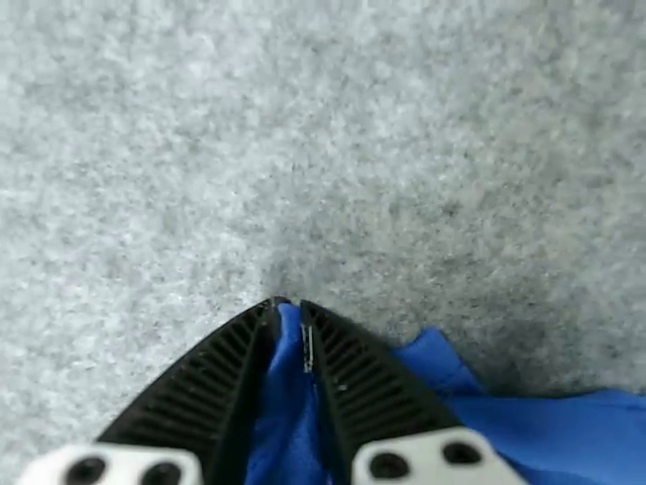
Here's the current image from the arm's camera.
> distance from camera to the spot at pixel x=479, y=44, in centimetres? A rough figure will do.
Roughly 10 cm.
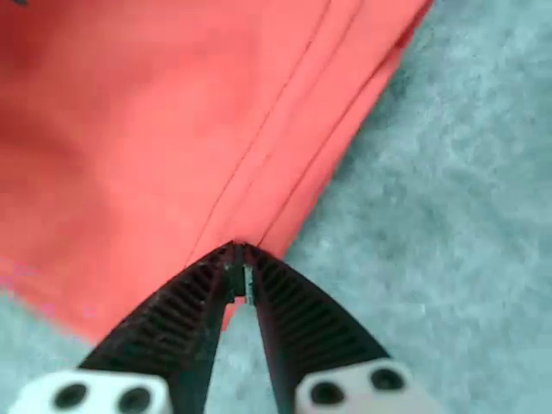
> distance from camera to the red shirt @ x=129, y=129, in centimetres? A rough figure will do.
Roughly 15 cm.
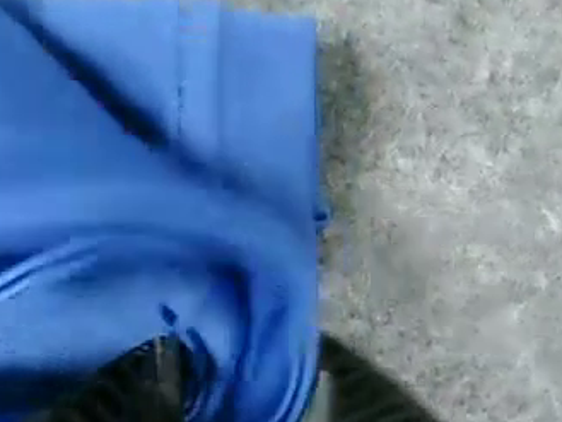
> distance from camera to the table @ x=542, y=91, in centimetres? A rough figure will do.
Roughly 16 cm.
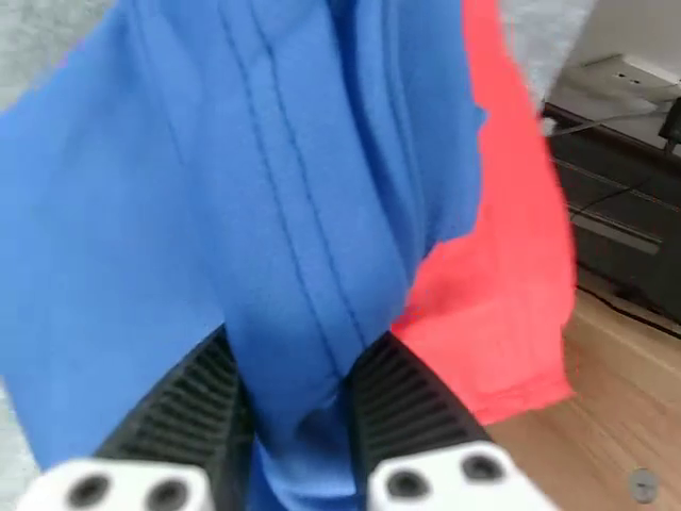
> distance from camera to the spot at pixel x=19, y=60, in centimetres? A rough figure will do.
Roughly 20 cm.
